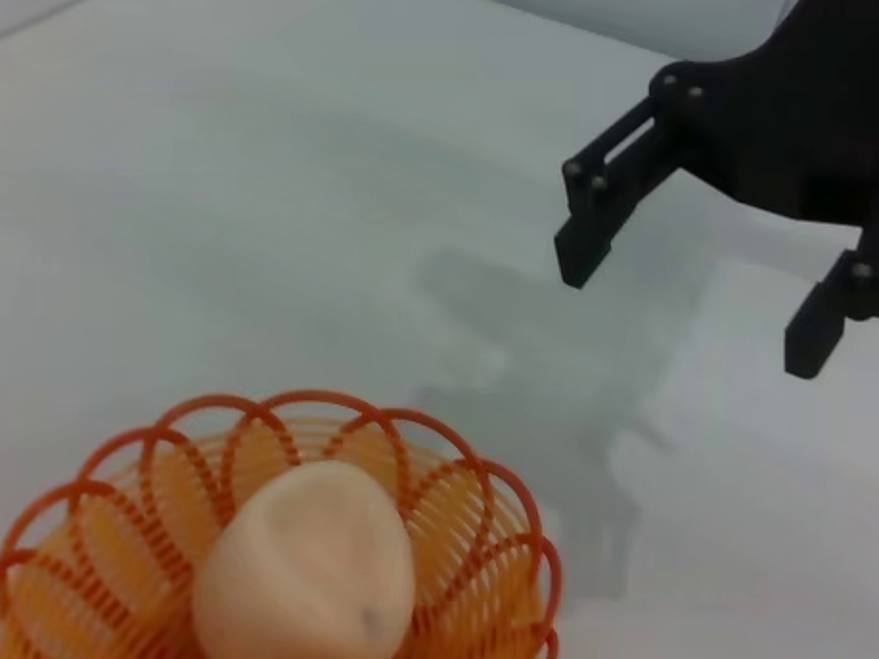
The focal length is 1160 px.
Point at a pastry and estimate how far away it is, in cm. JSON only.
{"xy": [305, 587], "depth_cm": 28.0}
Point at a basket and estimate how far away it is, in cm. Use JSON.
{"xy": [90, 602], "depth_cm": 31.2}
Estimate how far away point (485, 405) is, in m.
0.464
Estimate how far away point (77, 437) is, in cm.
39.9
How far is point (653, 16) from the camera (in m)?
0.849
